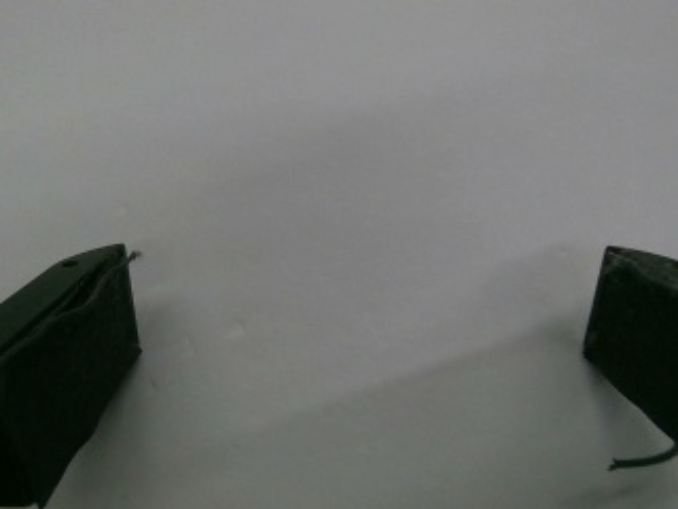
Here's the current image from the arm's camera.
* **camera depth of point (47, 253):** 111 millimeters.
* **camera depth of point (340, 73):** 136 millimeters.
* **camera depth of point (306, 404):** 97 millimeters.
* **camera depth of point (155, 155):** 124 millimeters.
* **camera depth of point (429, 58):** 140 millimeters.
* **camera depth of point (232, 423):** 95 millimeters.
